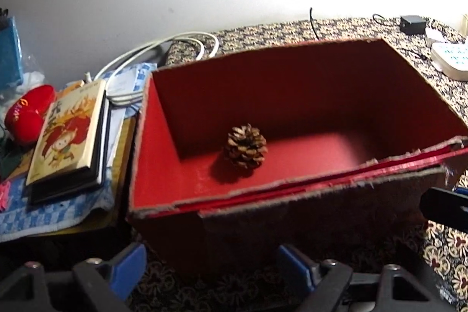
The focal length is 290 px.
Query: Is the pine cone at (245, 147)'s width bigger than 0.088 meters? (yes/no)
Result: No
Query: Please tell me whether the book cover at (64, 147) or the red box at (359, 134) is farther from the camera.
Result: book cover
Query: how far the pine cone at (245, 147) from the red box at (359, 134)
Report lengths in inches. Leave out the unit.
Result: 6.4
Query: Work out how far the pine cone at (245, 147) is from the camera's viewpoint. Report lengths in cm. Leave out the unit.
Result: 32.4
